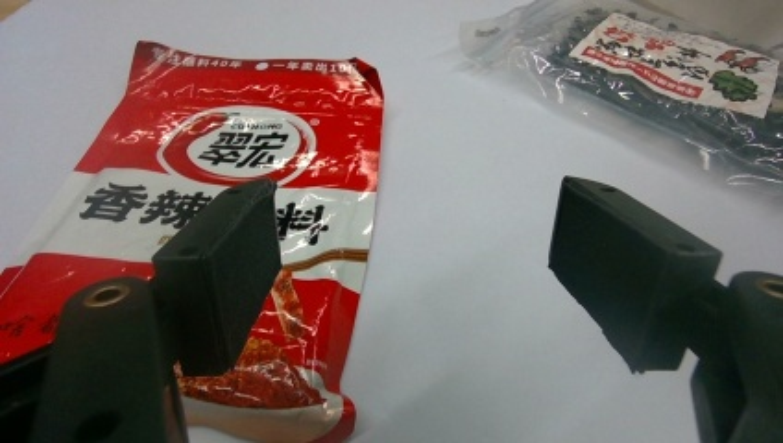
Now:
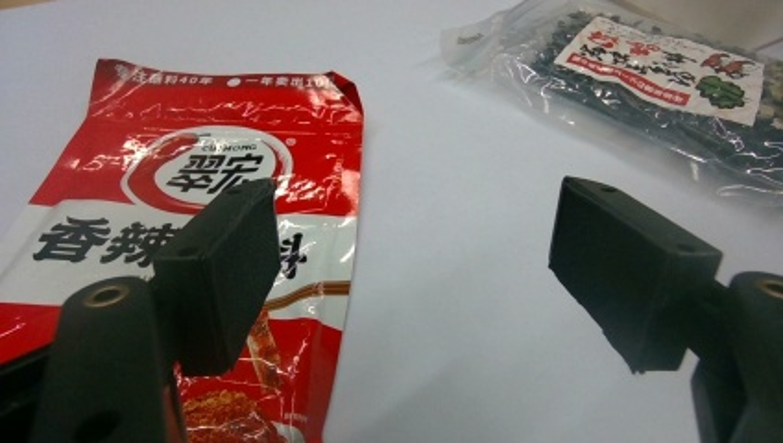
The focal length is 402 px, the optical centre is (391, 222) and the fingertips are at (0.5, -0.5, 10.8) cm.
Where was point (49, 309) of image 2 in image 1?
[94, 261]
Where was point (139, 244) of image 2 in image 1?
[174, 209]
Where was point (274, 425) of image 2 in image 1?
[297, 369]
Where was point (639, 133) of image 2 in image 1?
[652, 124]
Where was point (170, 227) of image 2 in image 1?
[202, 196]
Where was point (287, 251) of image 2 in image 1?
[309, 221]
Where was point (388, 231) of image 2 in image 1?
[404, 210]
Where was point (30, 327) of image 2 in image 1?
[78, 275]
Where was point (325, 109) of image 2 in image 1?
[348, 93]
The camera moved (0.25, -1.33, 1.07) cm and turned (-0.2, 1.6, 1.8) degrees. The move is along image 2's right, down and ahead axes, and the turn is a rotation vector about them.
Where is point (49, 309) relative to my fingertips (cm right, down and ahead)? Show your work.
Same point in image 1: (94, 261)
Lens distortion: small
Corrected for the turn = (94, 261) rotated by (0.2, -1.6, -1.8) degrees = (78, 270)
Disparity in y = 270 - 309 = -39 px
Pixels from centre = 270 - 222 = 48 px
Depth = (focal length · move down - pixels from centre · move ahead) / disparity = (402 · (-1.33) - 48 · 1.07) / (-39) = (-534.66 - 51.36) / (-39) = -586.02 / (-39) = 15.0 cm
Right of the camera = (x - centre x) · depth / focal length = (49 - 391) · 15.0 / 402 = -12.8 cm
Down from the camera = (y - centre y) · depth / focal length = (309 - 222) · 15.0 / 402 = 3.2 cm
Offset = (right, down, depth) - fingertips = (-12.8, 3.2, 15.0) - (0.5, -0.5, 10.8) = (-13.3, 3.7, 4.2) cm
Between the fingers? no
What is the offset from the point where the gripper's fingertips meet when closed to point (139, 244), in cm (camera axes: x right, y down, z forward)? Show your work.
Same point in image 1: (174, 209)
Lens distortion: small
Corrected for the turn = (174, 209) rotated by (0.2, -1.6, -1.8) degrees = (159, 214)
Disparity in y = 214 - 244 = -30 px
Pixels from centre = 214 - 222 = -8 px
Depth = (focal length · move down - pixels from centre · move ahead) / disparity = (402 · (-1.33) - (-8) · 1.07) / (-30) = (-534.66 - (-8.56)) / (-30) = -526.1 / (-30) = 17.5 cm
Right of the camera = (x - centre x) · depth / focal length = (139 - 391) · 17.5 / 402 = -11.0 cm
Down from the camera = (y - centre y) · depth / focal length = (244 - 222) · 17.5 / 402 = 1.0 cm
Offset = (right, down, depth) - fingertips = (-11.0, 1.0, 17.5) - (0.5, -0.5, 10.8) = (-11.5, 1.5, 6.7) cm
Between the fingers? no
